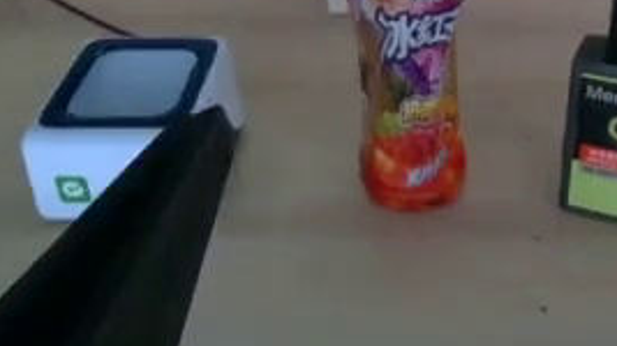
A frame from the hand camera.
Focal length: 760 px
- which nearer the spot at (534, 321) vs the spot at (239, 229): The spot at (534, 321).
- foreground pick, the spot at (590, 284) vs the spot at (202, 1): The spot at (590, 284).
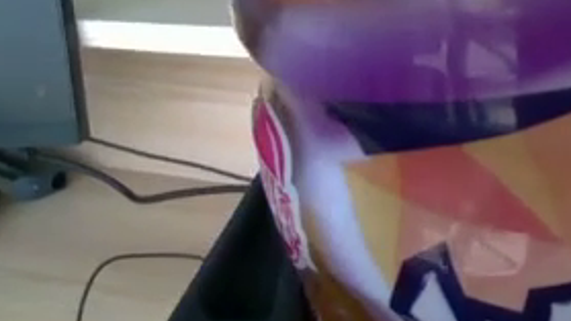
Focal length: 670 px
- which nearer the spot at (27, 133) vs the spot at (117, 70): The spot at (27, 133).
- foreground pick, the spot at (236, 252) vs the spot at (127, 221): The spot at (236, 252).
